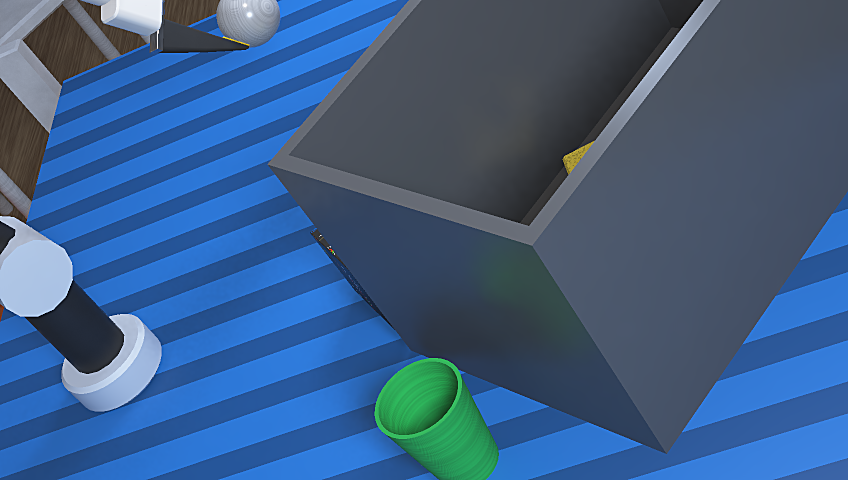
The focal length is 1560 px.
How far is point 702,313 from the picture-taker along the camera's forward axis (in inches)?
40.99

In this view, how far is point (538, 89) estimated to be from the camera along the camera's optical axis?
1.25 metres

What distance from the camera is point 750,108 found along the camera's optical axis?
1027mm

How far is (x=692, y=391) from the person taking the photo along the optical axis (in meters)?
1.05

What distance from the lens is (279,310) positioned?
1.34 m

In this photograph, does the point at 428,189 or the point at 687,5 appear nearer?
the point at 428,189

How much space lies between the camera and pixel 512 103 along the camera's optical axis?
123.3 cm

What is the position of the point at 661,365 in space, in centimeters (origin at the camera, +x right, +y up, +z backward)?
(15.6, -8.2, -102.3)

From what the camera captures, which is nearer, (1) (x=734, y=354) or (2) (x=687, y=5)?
(1) (x=734, y=354)

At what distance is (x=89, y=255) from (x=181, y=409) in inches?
11.30

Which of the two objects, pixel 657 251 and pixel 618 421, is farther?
pixel 618 421

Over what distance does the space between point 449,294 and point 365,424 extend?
0.589ft

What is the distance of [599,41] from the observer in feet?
4.22

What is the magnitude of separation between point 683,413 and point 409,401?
0.20 meters

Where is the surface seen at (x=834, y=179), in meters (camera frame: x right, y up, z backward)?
(0.293, 0.043, -1.113)

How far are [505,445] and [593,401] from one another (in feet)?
0.30

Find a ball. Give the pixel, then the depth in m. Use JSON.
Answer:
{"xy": [248, 20], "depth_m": 1.339}

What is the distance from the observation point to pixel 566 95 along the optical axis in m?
1.27
